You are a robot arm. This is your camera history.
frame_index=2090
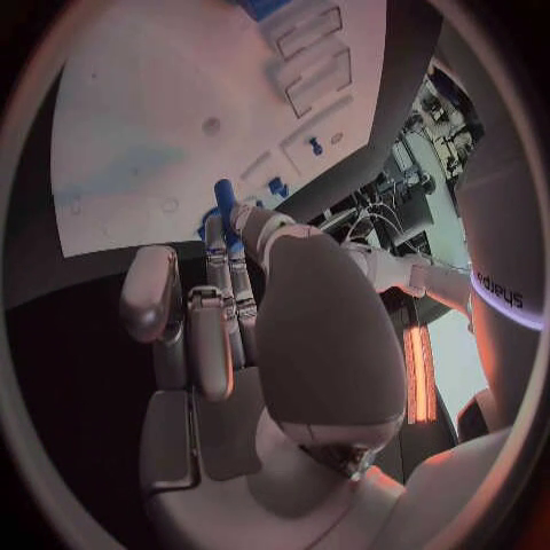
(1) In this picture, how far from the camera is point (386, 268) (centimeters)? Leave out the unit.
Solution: 36.4
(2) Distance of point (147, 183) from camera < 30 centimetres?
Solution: Yes
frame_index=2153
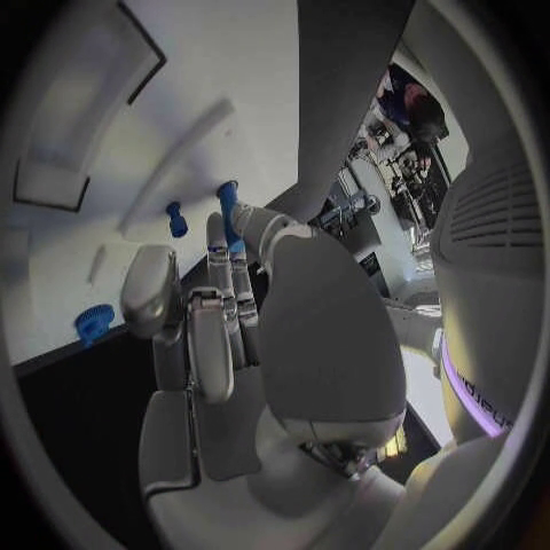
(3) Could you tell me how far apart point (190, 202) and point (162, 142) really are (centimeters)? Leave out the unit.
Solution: 5.5
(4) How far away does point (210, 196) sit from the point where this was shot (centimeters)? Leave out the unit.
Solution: 12.6
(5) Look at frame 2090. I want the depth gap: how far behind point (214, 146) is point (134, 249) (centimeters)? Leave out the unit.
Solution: 5.2
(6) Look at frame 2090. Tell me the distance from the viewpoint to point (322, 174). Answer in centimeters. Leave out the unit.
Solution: 32.2
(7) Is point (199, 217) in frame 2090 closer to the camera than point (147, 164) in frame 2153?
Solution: No
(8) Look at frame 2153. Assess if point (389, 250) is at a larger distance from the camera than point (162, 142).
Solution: Yes
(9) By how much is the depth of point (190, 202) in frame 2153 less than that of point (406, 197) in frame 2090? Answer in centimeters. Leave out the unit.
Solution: 88.7
